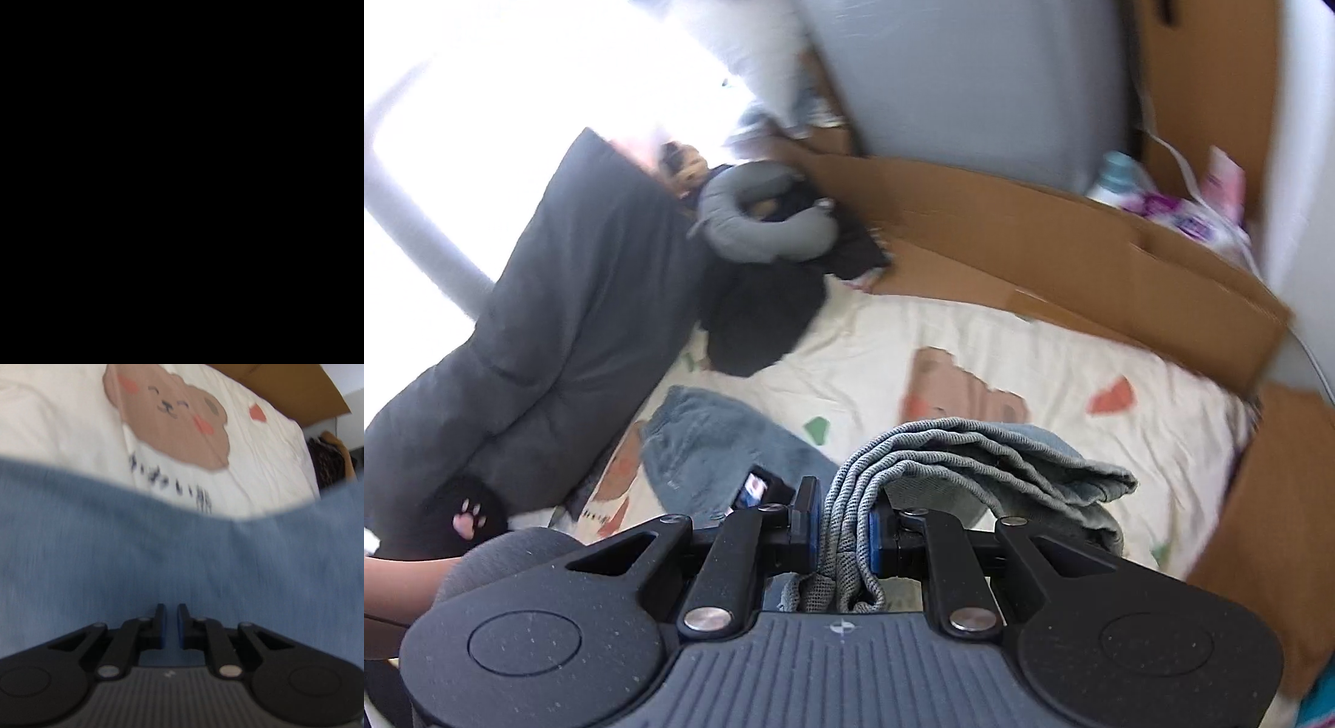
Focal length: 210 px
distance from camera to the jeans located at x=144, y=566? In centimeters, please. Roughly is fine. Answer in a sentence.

The distance between the lens and the jeans located at x=144, y=566 is 15 centimetres.

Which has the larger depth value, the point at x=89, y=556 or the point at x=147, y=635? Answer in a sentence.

Between the point at x=89, y=556 and the point at x=147, y=635, the greater distance from the camera belongs to the point at x=89, y=556.

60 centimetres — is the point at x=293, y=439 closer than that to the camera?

yes

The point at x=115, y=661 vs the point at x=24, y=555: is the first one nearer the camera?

yes

